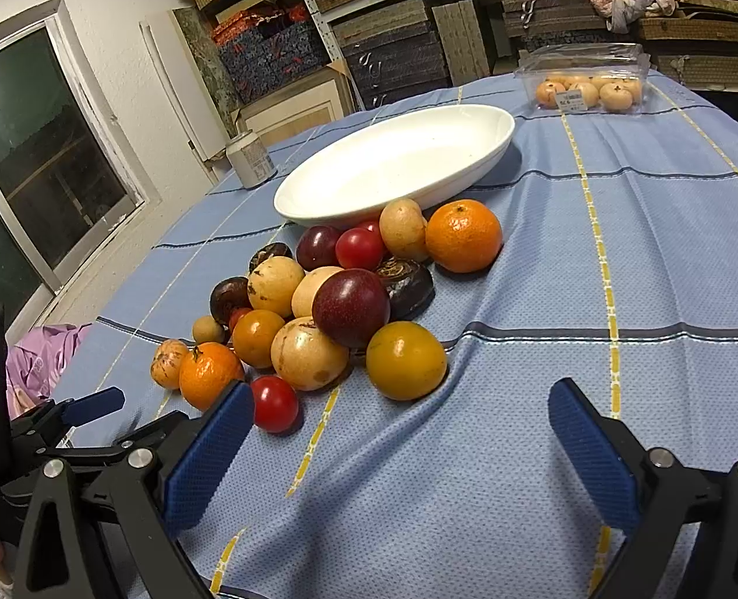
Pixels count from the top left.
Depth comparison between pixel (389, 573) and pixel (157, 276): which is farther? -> pixel (157, 276)
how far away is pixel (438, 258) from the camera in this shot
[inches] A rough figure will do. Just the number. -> 9
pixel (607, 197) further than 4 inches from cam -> yes
